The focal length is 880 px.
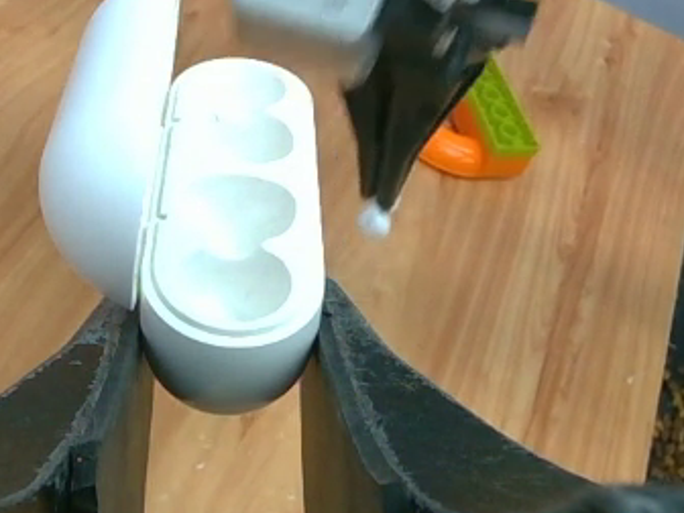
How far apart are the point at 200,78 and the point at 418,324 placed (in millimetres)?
390

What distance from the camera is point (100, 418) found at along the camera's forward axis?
8.7cm

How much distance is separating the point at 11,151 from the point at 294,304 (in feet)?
1.380

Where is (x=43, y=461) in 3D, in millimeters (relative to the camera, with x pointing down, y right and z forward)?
(18, -26, 75)

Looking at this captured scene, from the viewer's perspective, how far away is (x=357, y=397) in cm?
9.8

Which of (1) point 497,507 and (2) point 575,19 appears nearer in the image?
(1) point 497,507

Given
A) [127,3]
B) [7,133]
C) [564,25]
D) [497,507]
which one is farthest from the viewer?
[564,25]

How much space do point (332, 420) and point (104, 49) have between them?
56 millimetres

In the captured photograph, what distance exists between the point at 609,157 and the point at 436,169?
0.144m

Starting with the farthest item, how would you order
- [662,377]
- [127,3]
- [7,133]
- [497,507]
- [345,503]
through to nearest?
[662,377]
[7,133]
[127,3]
[345,503]
[497,507]

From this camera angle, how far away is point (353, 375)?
104mm

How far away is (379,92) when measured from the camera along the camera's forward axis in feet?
1.101

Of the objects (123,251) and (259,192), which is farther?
(259,192)

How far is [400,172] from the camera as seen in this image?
0.372 meters

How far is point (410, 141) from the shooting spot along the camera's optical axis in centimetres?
35.4

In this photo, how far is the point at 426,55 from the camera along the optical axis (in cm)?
29.1

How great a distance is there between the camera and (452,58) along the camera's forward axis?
0.930ft

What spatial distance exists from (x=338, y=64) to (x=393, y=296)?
280 millimetres

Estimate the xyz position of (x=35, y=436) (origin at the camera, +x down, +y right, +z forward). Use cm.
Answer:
(1.7, -2.9, 8.0)

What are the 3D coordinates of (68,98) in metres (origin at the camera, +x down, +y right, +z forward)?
(-0.020, -0.035, 0.109)

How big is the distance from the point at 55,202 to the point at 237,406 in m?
0.035

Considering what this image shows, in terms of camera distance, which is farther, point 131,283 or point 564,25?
point 564,25

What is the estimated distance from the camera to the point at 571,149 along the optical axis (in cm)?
64.2
